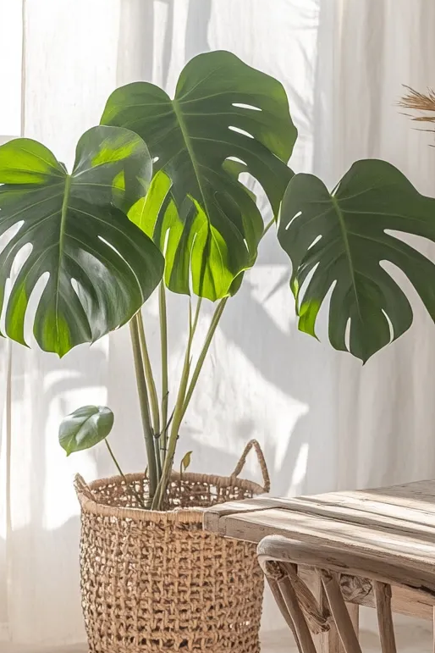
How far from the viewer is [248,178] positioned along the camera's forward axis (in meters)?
3.23

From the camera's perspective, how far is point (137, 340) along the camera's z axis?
2.75 metres

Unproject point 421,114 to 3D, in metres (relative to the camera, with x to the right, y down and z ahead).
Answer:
(0.55, -0.57, 3.53)

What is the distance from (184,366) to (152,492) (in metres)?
0.27

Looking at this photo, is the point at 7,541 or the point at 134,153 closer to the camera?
the point at 134,153

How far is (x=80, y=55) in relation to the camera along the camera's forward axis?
3057mm

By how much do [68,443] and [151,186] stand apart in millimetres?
547

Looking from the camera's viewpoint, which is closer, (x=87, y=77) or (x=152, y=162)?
(x=152, y=162)

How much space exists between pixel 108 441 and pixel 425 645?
3.26 feet

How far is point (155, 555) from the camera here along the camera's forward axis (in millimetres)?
2723

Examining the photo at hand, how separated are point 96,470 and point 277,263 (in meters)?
0.69

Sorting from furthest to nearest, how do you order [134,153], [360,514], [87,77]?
[87,77]
[134,153]
[360,514]

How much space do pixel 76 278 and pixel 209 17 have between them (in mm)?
1202

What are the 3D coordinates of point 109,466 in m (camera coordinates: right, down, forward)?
(-0.26, 0.33, 3.18)

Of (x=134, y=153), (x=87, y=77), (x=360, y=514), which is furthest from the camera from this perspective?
(x=87, y=77)

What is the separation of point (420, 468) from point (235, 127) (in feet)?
4.20

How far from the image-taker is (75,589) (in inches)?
125

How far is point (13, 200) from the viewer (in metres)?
2.34

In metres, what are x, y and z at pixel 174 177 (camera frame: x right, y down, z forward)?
(-0.08, -0.28, 2.49)

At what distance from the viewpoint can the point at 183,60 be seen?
10.4 ft

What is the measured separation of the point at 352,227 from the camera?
2.55 metres

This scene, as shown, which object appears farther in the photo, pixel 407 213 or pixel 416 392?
pixel 416 392

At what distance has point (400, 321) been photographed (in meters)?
2.52
